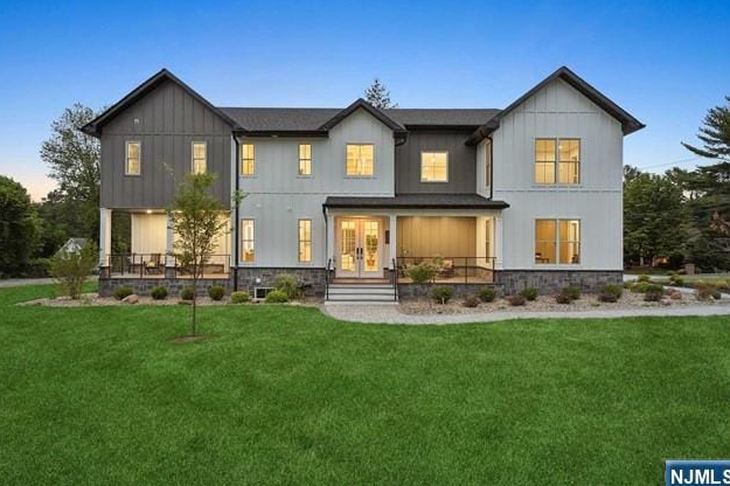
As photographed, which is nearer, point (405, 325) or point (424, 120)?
point (405, 325)

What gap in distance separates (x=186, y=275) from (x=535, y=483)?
54.2ft

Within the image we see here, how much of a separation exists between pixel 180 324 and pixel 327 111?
43.4 ft

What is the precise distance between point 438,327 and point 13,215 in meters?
30.4

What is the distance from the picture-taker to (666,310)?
519 inches

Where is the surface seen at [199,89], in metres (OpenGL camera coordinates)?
(-16.50, 15.29, -43.25)

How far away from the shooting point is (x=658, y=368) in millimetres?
7669

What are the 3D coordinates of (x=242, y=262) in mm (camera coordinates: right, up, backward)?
(-5013, -788, -17762)

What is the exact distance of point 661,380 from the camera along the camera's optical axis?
7.07 m

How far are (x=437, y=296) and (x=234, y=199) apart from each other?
24.3 ft

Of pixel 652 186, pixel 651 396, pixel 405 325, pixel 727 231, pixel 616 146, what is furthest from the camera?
pixel 652 186

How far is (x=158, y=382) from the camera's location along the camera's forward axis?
7073 mm

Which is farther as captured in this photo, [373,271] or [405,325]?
[373,271]

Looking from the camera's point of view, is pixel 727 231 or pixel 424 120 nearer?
pixel 727 231

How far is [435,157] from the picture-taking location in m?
19.0

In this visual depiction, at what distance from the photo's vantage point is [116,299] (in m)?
16.4

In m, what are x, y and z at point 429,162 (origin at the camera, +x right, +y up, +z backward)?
(2.80, 3.48, -18.98)

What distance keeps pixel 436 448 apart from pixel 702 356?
6.60m

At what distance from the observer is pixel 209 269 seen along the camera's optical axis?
19.6 meters

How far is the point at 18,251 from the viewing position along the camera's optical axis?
2860 cm

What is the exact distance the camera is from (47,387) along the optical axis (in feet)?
22.4

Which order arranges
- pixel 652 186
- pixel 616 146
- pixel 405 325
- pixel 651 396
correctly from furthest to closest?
pixel 652 186
pixel 616 146
pixel 405 325
pixel 651 396

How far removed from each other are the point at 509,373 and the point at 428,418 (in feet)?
7.96
